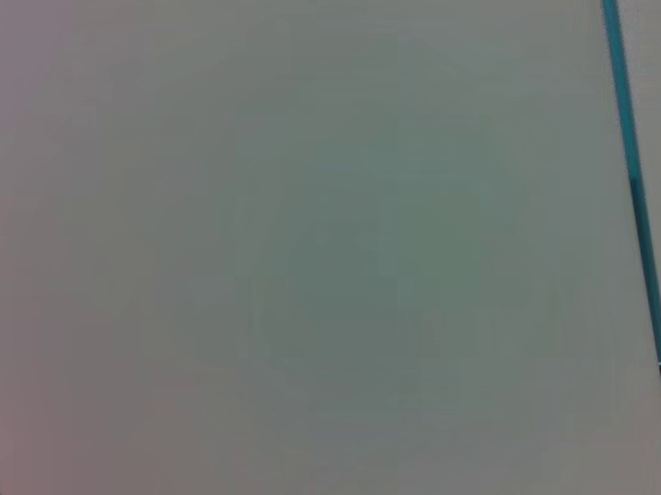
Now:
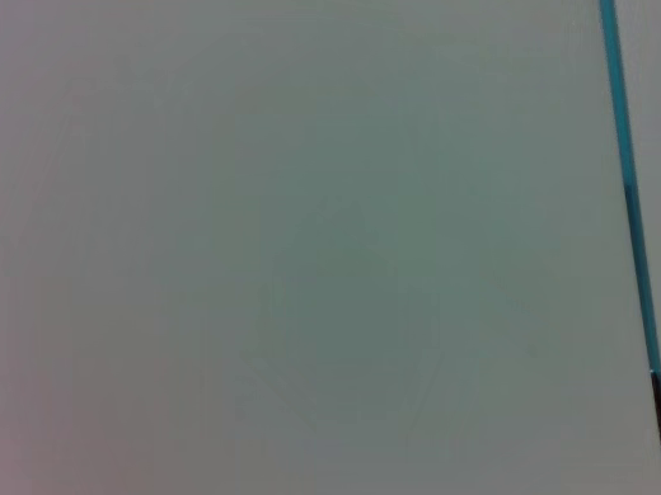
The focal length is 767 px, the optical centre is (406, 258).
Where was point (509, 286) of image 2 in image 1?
[515, 281]
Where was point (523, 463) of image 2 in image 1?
[532, 459]
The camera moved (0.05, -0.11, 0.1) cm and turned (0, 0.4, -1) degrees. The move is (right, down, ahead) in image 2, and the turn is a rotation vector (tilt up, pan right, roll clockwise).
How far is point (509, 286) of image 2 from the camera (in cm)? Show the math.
Match in image 1: (515, 281)
Lens distortion: small
With the camera's turn undone = (515, 281) rotated by (0, -0.4, 1) degrees = (509, 283)
Disparity in y = 283 - 286 = -3 px, too small to triangulate
Estimated depth ≈ 35.7 cm
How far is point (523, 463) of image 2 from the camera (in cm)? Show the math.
Match in image 1: (532, 459)
Lens distortion: small
With the camera's turn undone = (532, 459) rotated by (0, -0.4, 1) degrees = (523, 461)
Disparity in y = 461 - 463 = -2 px, too small to triangulate
Estimated depth ≈ 40.3 cm
